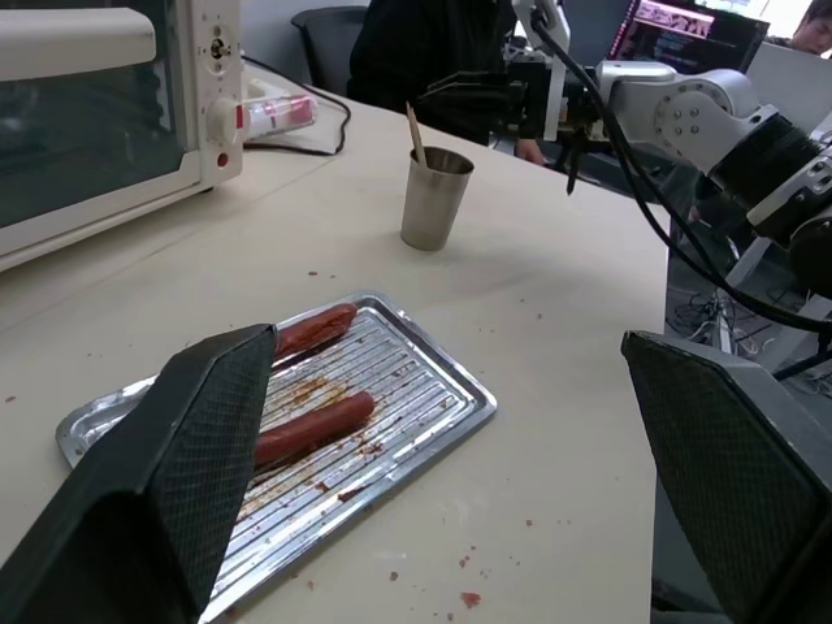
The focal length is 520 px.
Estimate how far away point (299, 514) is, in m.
0.255
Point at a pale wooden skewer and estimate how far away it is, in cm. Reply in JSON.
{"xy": [420, 156], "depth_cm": 45.2}
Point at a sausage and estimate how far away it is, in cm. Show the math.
Pixel: (333, 421)
Endpoints: (306, 413), (319, 443)
Apparent size = √((319 − 306)² + (443 − 413)²) = 33 px
Actual size ≈ 1.8 cm
Depth = focal length × actual size ÷ apparent size = 520 × 1.8 ÷ 33 = 28.4 cm
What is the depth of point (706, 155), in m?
0.376
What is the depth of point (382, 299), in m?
0.402
